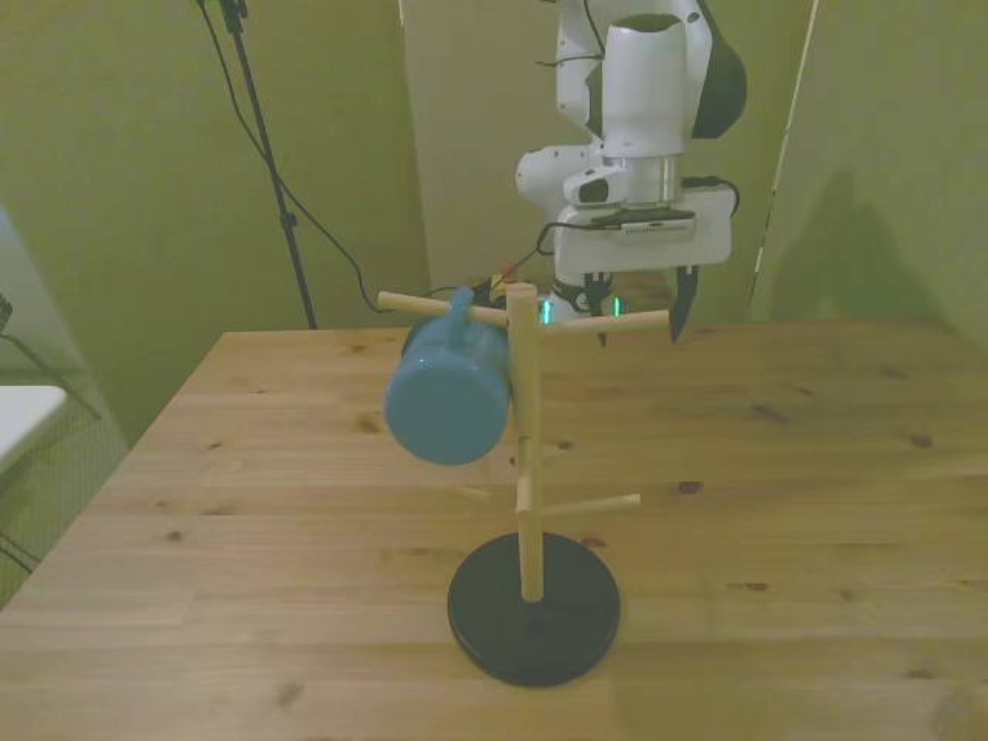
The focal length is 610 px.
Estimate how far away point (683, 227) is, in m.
0.673
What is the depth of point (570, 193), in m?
0.645
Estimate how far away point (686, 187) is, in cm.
66.5
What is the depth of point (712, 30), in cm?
70.5
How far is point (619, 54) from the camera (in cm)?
59.0
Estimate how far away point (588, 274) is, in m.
0.701
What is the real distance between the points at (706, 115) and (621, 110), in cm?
13.1
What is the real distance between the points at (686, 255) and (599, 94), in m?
0.198
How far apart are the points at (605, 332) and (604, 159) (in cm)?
19.9
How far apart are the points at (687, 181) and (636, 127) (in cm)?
9.5
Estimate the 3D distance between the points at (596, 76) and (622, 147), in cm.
9.7
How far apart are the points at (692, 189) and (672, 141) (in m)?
0.072
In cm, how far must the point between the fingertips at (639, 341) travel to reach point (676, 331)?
4.6
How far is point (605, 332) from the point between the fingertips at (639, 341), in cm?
4.9
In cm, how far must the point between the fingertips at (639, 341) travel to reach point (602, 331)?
5.3
